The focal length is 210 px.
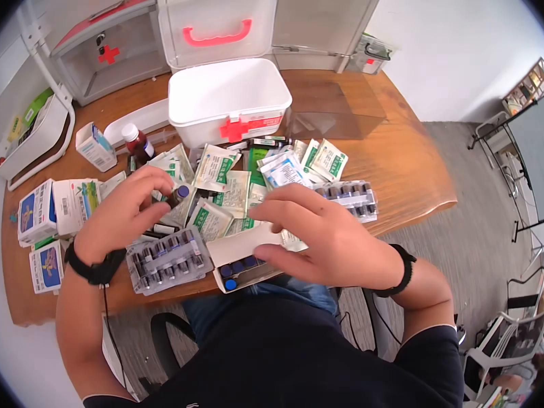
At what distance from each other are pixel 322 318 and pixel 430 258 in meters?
1.205

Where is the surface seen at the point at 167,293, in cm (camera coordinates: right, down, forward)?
(-18.3, 15.7, 31.1)

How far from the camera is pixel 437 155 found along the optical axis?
0.504m

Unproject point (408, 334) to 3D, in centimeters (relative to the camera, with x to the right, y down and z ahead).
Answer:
(20.3, 19.5, 21.7)

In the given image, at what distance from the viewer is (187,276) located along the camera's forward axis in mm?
298

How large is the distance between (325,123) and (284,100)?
150mm

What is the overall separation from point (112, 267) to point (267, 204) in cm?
25.3

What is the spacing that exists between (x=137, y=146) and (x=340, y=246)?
368 mm

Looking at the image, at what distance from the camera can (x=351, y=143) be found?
0.455 metres

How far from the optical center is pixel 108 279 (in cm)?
22.2

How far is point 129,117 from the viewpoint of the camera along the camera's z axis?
0.359 meters

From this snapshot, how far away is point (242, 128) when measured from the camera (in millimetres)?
341

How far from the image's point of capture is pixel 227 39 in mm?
328

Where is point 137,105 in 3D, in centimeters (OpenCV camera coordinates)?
(-32.7, -23.8, 38.7)

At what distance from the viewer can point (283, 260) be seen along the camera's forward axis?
0.597ft

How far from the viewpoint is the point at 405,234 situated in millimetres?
1154

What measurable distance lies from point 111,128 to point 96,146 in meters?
0.121
